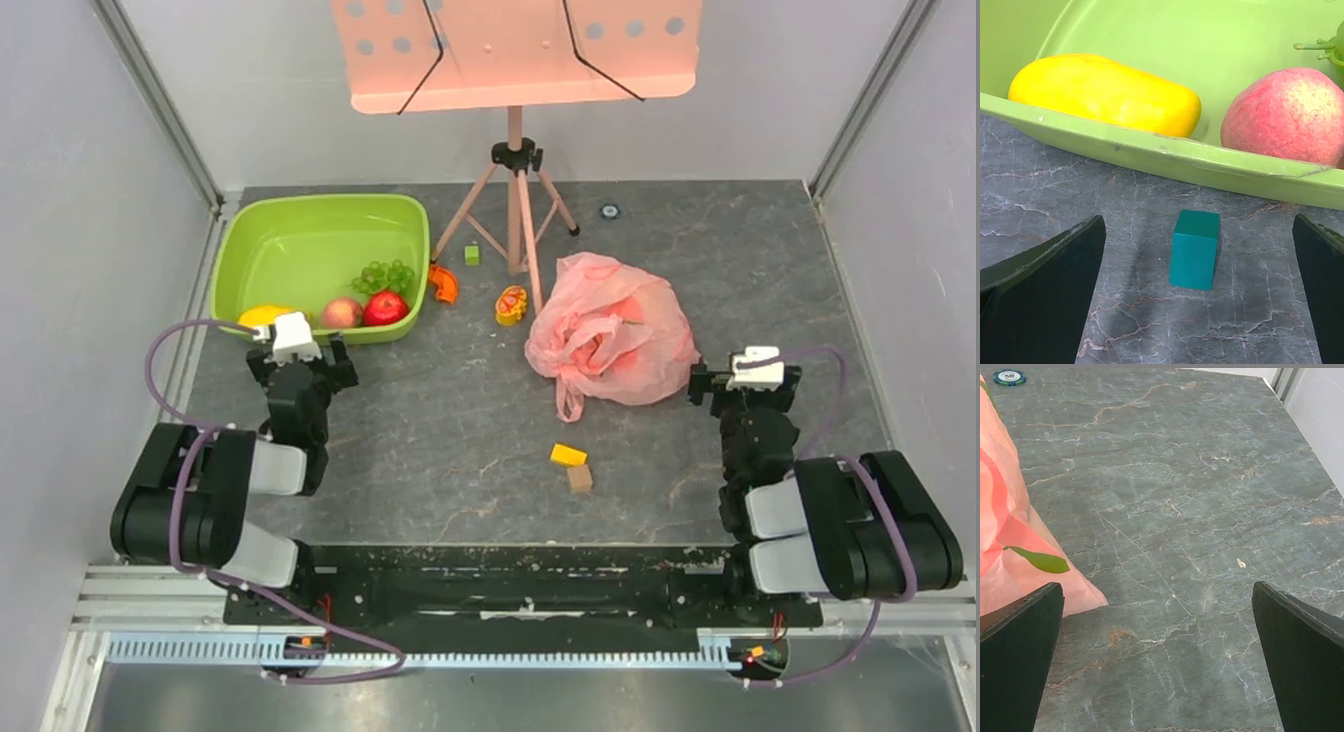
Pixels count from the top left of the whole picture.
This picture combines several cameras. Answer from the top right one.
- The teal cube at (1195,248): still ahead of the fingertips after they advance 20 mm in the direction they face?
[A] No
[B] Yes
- [A] No
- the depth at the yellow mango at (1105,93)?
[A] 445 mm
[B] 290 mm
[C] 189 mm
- [C] 189 mm
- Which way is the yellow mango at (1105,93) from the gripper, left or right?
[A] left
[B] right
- [A] left
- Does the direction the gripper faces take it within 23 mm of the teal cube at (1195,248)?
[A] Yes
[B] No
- [B] No
